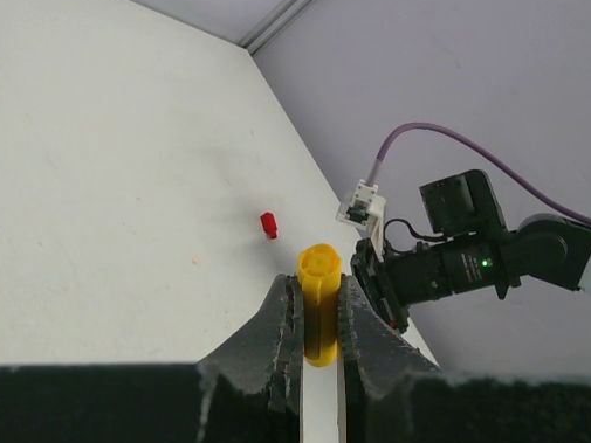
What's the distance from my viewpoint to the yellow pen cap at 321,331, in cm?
13.0cm
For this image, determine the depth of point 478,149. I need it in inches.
28.7in
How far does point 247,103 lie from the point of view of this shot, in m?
0.731m
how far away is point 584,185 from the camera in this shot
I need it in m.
0.657m
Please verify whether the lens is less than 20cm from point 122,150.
No
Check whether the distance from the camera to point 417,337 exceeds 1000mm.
No
